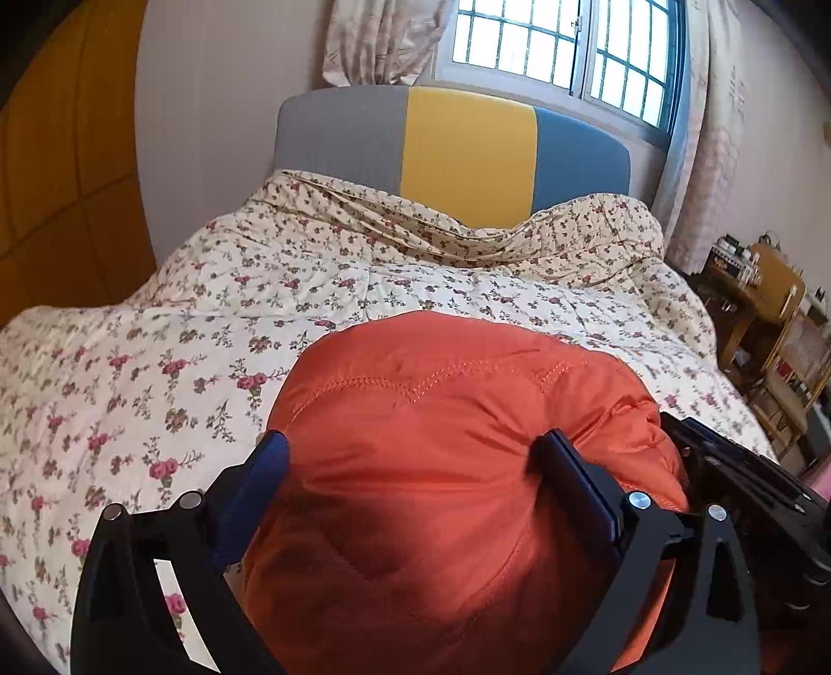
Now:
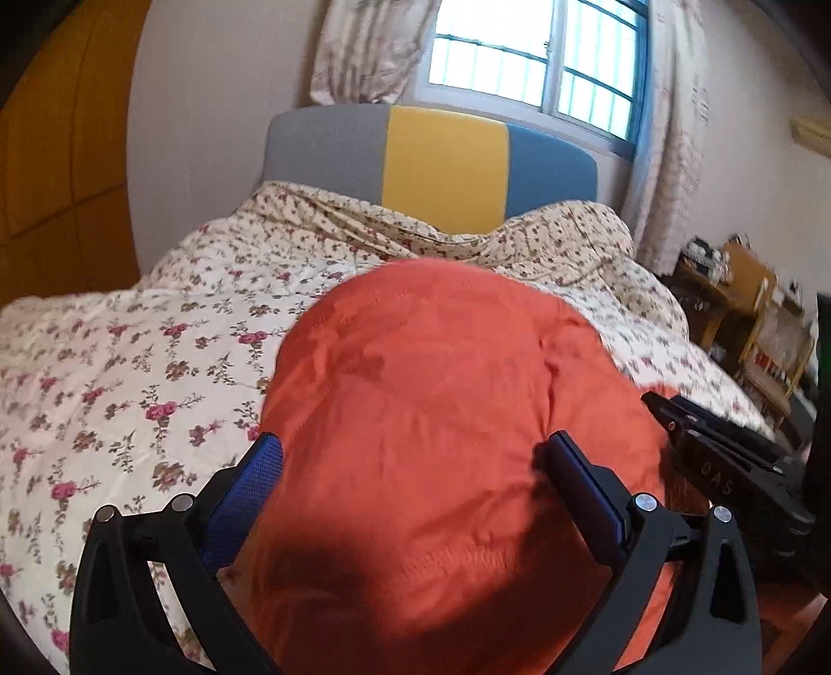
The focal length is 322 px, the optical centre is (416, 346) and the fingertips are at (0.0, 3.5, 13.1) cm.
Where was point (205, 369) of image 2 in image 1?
[204, 420]
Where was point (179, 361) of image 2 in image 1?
[178, 408]
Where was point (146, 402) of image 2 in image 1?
[148, 457]
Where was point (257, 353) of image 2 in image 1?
[256, 401]
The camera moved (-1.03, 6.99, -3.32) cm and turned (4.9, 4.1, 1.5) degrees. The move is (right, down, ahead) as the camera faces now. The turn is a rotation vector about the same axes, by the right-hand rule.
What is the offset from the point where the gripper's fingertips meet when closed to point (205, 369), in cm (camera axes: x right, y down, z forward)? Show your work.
Match in image 1: (204, 420)
Lens distortion: too large to triangulate
Depth ≈ 25.1 cm
Right of the camera ≈ -19.5 cm
Down from the camera ≈ 2.1 cm
Offset = (right, down, depth) - fingertips = (-19.5, 2.1, 25.1) - (0.0, 3.5, 13.1) = (-19.5, -1.4, 12.0) cm
If I closed now, would that point be between the fingertips? no
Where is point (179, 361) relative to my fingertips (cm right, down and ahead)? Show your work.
Match in image 1: (178, 408)
Lens distortion: too large to triangulate
Depth ≈ 25.0 cm
Right of the camera ≈ -22.9 cm
Down from the camera ≈ 1.4 cm
Offset = (right, down, depth) - fingertips = (-22.9, 1.4, 25.0) - (0.0, 3.5, 13.1) = (-22.9, -2.1, 11.9) cm
If I closed now, would that point be between the fingertips? no
